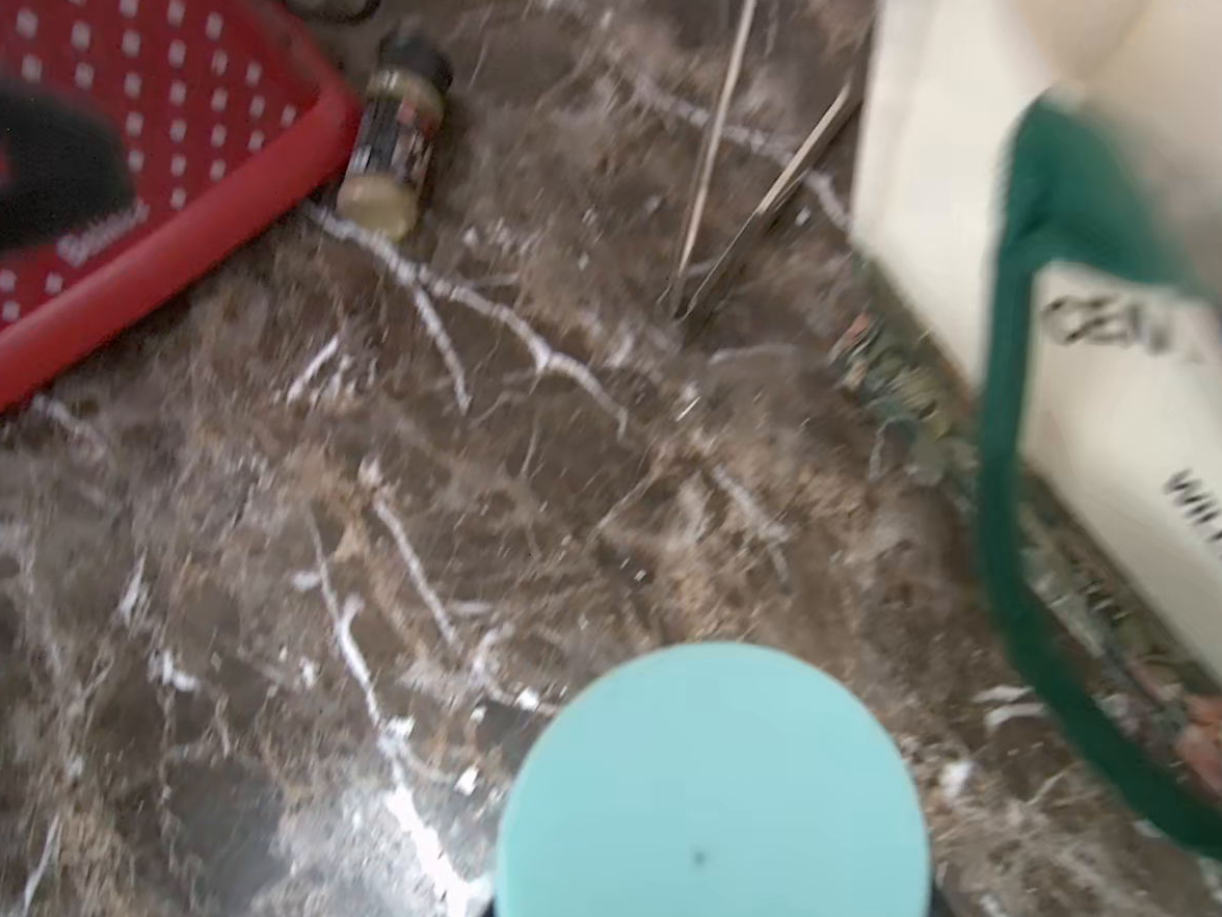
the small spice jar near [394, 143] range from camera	15 inches
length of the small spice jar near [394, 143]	4 inches
